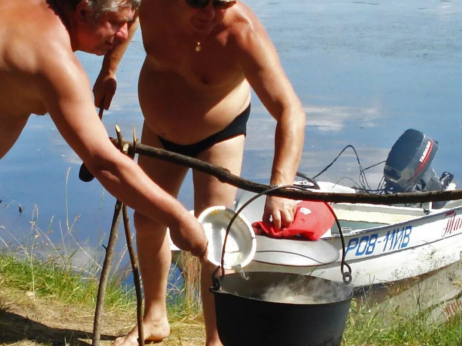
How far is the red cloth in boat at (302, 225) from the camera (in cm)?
379.5
